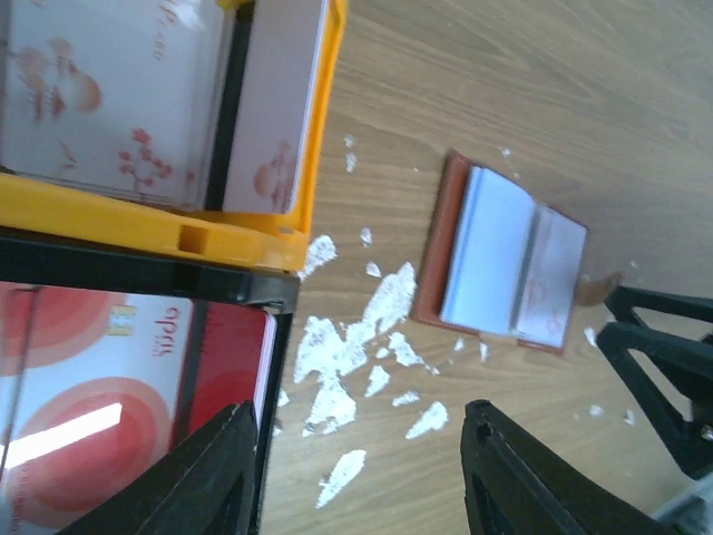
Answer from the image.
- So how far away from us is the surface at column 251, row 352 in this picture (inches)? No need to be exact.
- 6 inches
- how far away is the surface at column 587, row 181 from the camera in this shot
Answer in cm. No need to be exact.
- 35 centimetres
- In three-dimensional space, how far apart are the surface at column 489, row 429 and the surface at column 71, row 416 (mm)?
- 143 millimetres
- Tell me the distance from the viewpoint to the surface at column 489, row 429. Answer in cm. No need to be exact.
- 8 centimetres
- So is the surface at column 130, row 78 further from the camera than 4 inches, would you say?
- yes
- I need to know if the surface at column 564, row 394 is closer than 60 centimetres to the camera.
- yes
